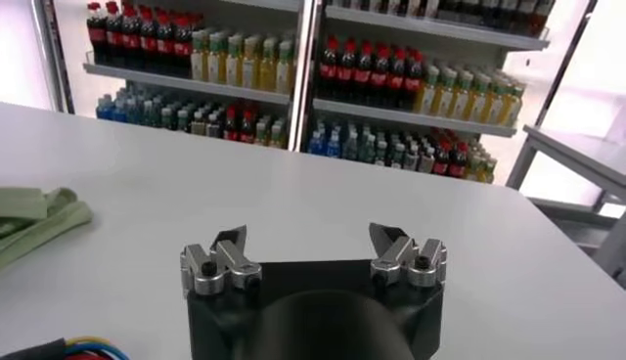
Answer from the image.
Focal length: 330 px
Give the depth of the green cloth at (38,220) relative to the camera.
13.9 inches.

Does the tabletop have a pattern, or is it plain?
The tabletop is plain and smooth, with no pattern.

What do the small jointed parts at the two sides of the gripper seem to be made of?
They seem to be made of shiny metal.

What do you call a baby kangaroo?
A joey

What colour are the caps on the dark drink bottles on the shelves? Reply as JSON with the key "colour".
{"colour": "red"}

